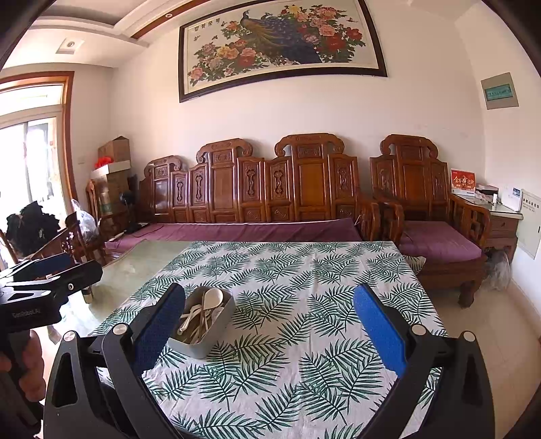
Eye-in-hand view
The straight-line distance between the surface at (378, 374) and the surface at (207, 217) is 1.65 metres.
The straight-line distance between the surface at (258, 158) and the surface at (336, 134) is 0.63 metres.
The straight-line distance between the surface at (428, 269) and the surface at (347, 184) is 0.83 metres.
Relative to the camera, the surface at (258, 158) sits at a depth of 1.55 metres.
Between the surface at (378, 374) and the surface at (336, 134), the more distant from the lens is the surface at (336, 134).
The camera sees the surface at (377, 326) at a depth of 0.09 metres.
